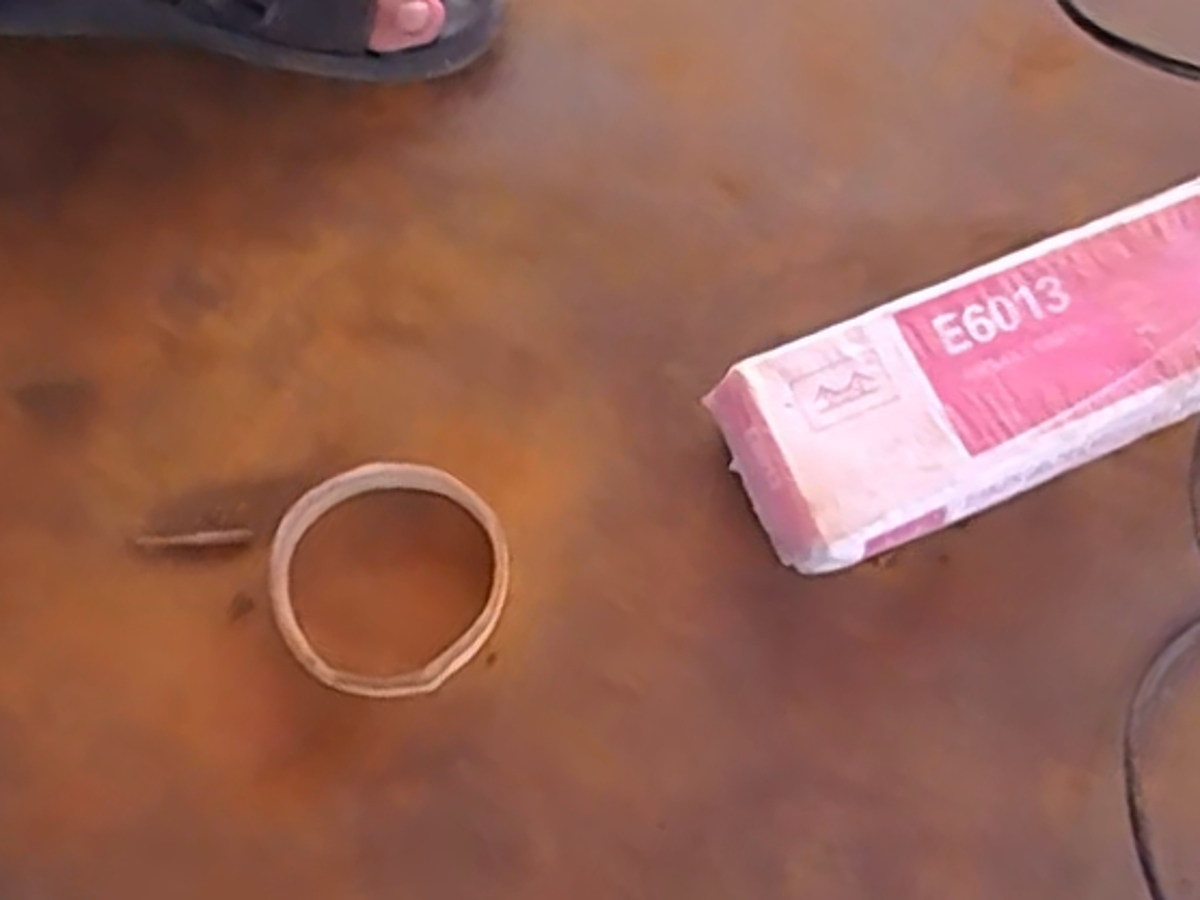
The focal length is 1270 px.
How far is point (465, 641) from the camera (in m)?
0.484
